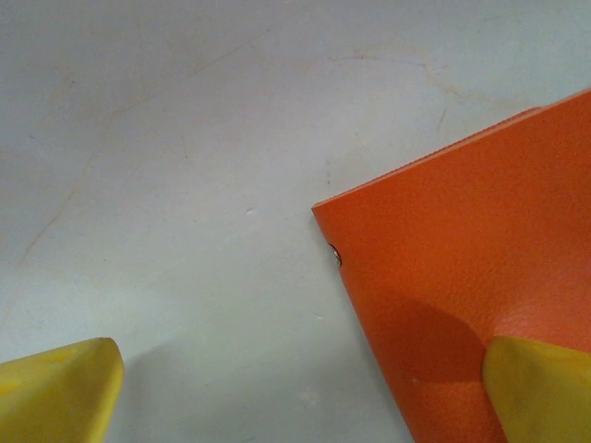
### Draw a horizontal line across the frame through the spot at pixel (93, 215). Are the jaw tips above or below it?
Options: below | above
below

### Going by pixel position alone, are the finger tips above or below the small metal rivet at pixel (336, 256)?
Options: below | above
below

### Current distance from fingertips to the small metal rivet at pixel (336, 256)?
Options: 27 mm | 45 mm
27 mm

